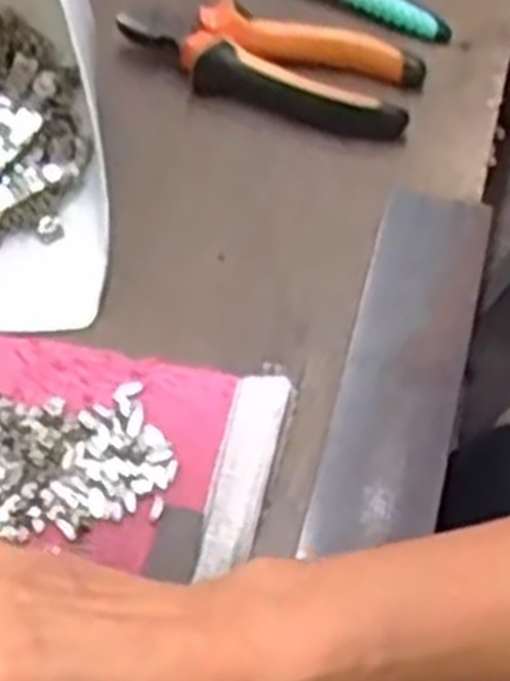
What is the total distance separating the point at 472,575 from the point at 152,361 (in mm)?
176

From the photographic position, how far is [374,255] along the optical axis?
1.631ft

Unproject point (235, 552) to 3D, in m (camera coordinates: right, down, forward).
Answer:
(-0.007, 0.080, 0.407)

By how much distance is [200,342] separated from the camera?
0.482 meters

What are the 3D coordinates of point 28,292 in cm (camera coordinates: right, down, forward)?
(-10.0, -2.0, 49.1)

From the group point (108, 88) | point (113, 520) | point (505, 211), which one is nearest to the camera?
point (113, 520)

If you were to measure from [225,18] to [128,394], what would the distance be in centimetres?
22.1

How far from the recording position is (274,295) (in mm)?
497

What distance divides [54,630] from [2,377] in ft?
0.542

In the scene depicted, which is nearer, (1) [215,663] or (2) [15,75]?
(1) [215,663]

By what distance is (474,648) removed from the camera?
1.079 ft

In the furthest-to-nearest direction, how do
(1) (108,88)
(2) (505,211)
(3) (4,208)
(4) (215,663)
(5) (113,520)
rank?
(2) (505,211) → (1) (108,88) → (3) (4,208) → (5) (113,520) → (4) (215,663)

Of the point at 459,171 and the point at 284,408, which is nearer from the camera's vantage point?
the point at 284,408

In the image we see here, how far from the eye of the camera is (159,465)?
42.6cm

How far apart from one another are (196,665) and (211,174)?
0.932 feet

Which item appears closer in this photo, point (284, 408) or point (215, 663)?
point (215, 663)

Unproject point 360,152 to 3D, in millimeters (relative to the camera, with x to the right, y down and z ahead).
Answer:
(51, -89, 547)

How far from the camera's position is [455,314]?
19.07 inches

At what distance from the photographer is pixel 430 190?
0.539 meters

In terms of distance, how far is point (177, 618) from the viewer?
32.6 centimetres

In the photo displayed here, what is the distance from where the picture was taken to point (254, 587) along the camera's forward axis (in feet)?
1.104

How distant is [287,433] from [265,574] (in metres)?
0.116

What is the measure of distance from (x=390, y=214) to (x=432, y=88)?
0.358ft
